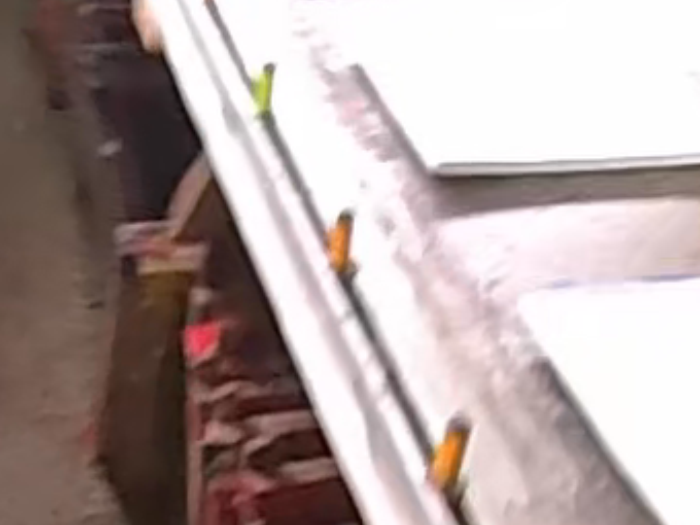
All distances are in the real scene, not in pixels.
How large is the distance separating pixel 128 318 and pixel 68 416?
0.420 metres

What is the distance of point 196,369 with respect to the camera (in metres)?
1.340

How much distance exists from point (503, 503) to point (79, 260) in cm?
159.7

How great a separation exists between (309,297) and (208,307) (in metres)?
0.626

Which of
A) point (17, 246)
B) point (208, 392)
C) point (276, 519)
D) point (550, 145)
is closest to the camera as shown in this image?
point (550, 145)

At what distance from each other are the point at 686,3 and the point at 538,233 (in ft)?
1.550

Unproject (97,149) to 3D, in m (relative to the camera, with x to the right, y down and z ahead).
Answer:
(-0.407, -0.183, 2.151)

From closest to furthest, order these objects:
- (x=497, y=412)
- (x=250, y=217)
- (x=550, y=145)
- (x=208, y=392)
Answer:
(x=497, y=412), (x=250, y=217), (x=550, y=145), (x=208, y=392)

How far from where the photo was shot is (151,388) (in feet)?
5.284

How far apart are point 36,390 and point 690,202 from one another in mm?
1239

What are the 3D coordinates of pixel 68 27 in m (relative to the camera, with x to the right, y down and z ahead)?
(-0.462, -0.386, 2.191)

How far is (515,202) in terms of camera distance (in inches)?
39.11

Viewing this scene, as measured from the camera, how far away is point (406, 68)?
113.4cm

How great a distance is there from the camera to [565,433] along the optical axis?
776 mm

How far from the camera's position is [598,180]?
3.341 feet

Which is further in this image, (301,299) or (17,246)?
(17,246)

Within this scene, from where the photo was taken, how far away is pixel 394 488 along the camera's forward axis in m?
0.715

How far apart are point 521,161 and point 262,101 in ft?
0.679

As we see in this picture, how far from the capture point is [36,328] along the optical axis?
2.077m

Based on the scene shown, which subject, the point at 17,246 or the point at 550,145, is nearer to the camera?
the point at 550,145

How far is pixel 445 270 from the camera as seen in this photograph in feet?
2.946

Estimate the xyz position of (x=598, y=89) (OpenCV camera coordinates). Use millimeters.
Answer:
(213, -148, 1143)

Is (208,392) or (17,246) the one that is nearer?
(208,392)
